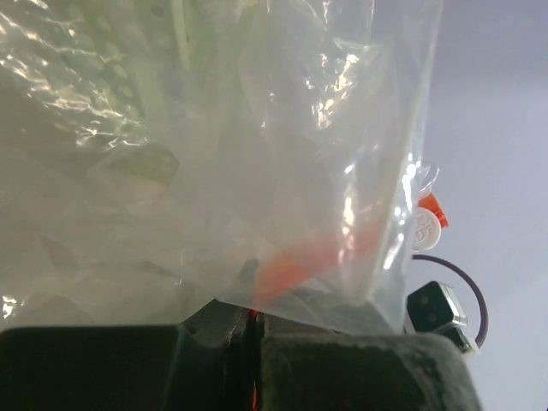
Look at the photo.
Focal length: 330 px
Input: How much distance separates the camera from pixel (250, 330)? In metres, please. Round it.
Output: Roughly 0.08 metres.
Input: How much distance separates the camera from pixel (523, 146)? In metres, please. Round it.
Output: Roughly 0.71 metres.
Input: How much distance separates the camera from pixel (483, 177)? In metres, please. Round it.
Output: Roughly 0.72 metres.
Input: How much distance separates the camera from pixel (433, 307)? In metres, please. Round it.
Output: Roughly 0.30 metres.
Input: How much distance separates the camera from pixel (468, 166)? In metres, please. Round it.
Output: Roughly 0.72 metres.
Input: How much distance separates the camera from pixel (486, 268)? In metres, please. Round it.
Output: Roughly 0.74 metres.
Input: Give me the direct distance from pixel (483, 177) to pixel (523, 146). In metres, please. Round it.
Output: Roughly 0.10 metres.
